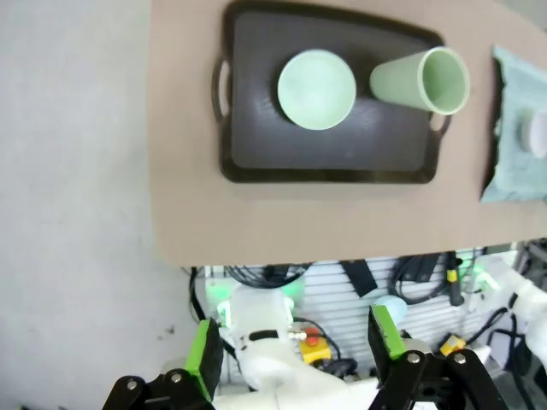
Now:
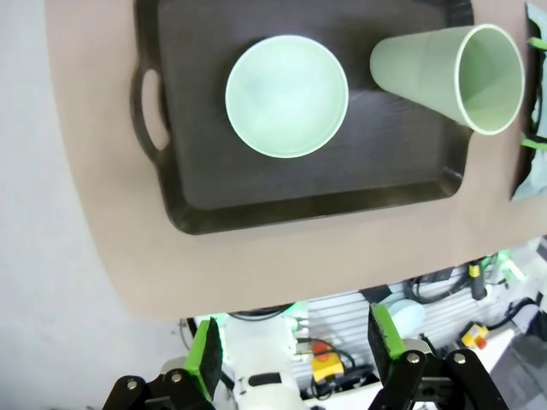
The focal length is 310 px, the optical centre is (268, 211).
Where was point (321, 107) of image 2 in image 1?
[336, 102]
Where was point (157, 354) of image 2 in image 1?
[144, 355]
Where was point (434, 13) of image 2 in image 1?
[418, 48]
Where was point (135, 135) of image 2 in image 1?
[208, 102]
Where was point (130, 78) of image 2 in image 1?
[212, 62]
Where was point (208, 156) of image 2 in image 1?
[256, 126]
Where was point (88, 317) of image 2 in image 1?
[83, 308]
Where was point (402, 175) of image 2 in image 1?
[389, 165]
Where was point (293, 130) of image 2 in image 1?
[316, 114]
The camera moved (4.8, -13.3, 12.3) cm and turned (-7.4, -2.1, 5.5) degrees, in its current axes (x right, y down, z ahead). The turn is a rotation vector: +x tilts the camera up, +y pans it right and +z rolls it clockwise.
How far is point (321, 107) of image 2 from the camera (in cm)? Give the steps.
Match in image 1: (336, 102)
Lens distortion: too large to triangulate
Depth by eye ≈ 31.7 cm
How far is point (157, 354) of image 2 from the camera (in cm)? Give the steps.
Match in image 1: (144, 355)
Lens distortion: too large to triangulate
Depth by eye ≈ 156.6 cm
